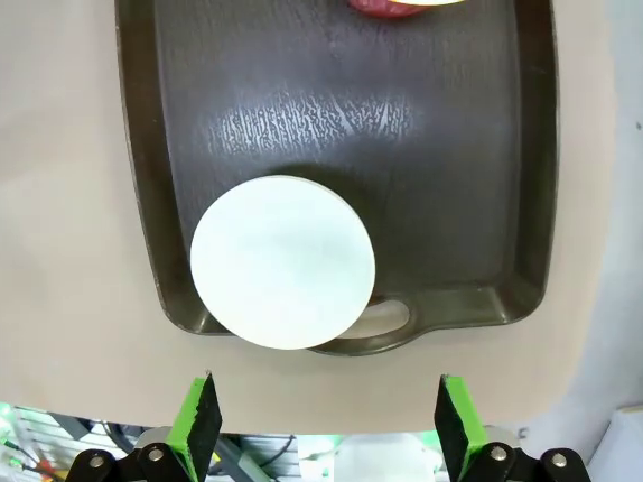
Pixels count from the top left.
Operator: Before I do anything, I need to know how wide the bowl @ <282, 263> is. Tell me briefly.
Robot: Close to 4.4 inches.
